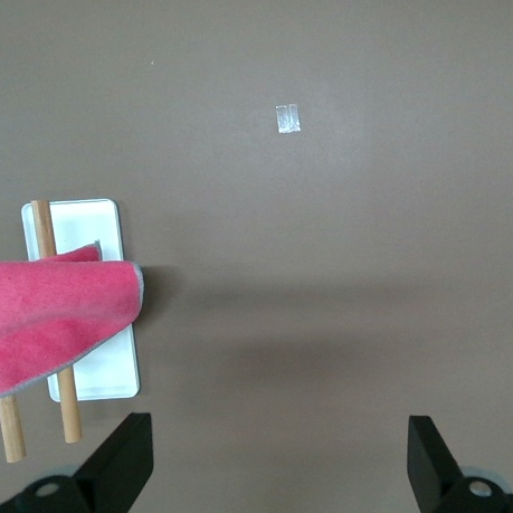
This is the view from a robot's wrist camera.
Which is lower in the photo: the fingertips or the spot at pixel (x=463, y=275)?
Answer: the fingertips
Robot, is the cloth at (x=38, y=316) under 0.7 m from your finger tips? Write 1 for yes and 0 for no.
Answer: 1
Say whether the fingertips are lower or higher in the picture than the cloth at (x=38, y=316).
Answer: lower
